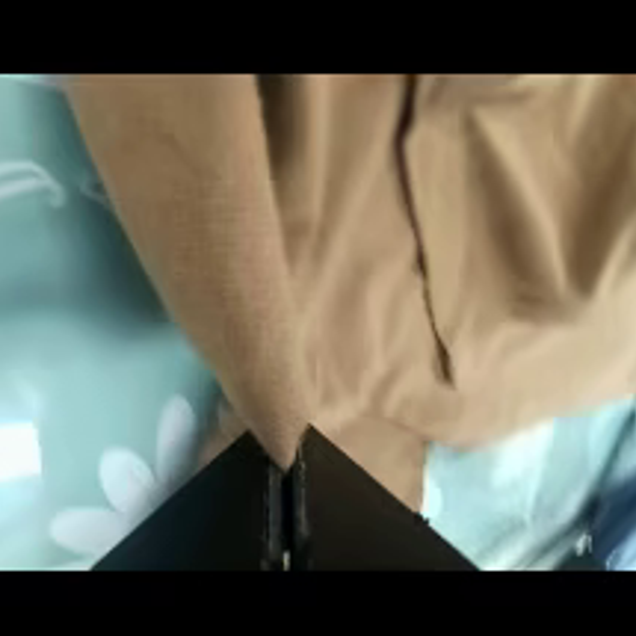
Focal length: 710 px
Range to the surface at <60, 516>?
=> Roughly 18.1 cm from the viewpoint.
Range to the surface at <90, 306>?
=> Roughly 16.2 cm from the viewpoint.
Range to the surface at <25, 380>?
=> Roughly 15.6 cm from the viewpoint.
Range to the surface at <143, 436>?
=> Roughly 19.3 cm from the viewpoint.
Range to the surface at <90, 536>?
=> Roughly 19.2 cm from the viewpoint.
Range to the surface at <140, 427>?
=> Roughly 19.0 cm from the viewpoint.
